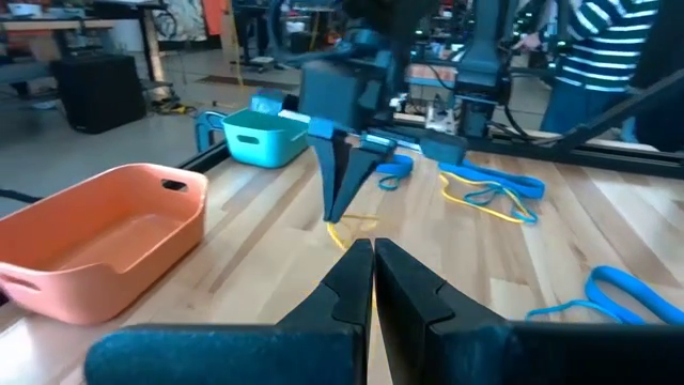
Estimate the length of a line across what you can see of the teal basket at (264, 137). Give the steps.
True size ≈ 11.7 cm
Edge pixels: (224, 132), (304, 148)
Apparent size = √((304 - 224)² + (148 - 132)²) = 82 px
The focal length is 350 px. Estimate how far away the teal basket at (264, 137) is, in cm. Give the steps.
Distance = focal length · true size / apparent size = 350 · 11.7 / 82 = 49.9 cm
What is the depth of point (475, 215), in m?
0.411
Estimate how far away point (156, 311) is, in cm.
25.9
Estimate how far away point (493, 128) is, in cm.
63.3
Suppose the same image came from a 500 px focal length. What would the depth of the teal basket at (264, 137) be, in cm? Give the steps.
Distance = focal length · true size / apparent size = 500 · 11.7 / 82 = 71.3 cm
